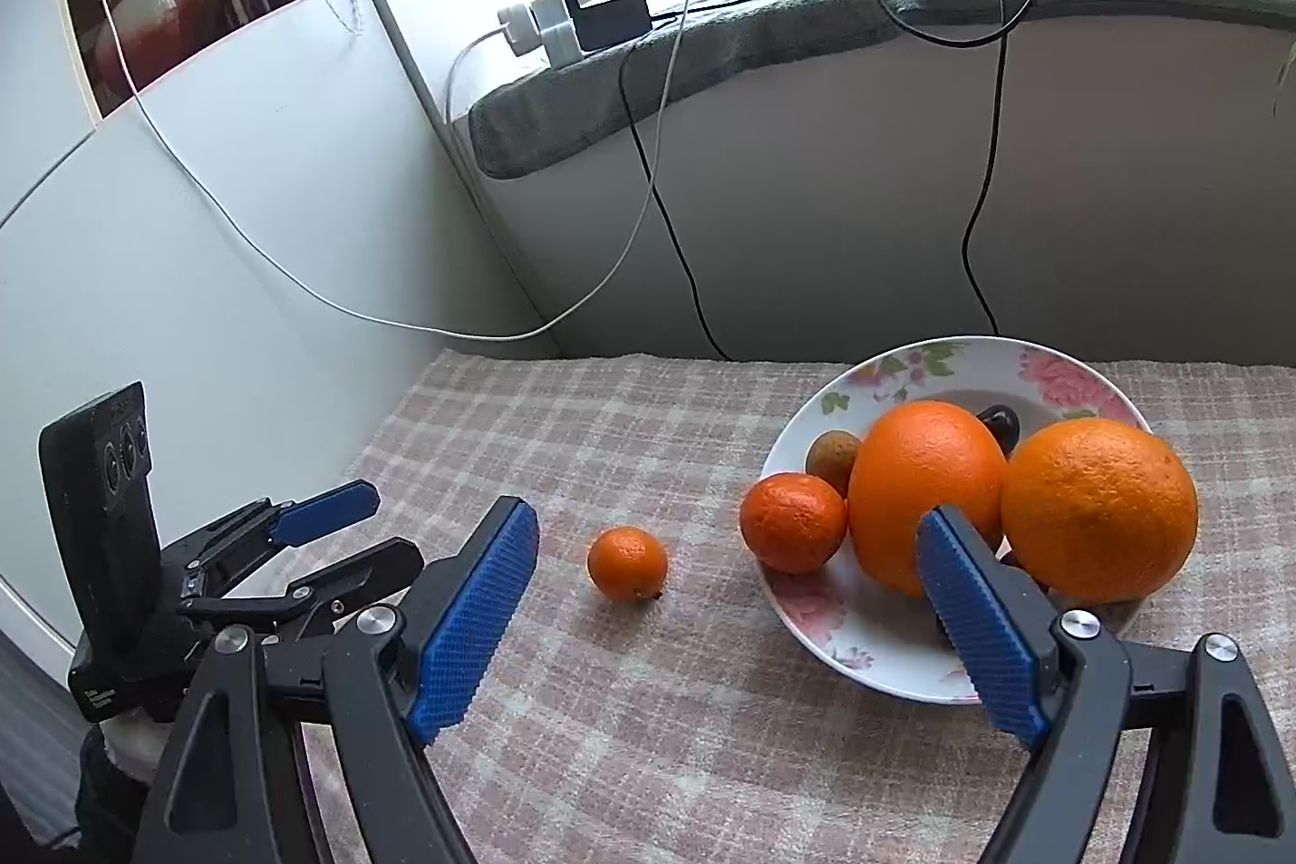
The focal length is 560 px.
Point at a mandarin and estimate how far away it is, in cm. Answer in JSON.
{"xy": [794, 521], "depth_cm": 19.0}
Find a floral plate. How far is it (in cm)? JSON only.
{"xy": [1064, 367], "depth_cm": 23.1}
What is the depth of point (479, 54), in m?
0.515
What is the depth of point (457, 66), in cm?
49.4
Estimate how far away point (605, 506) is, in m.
0.305
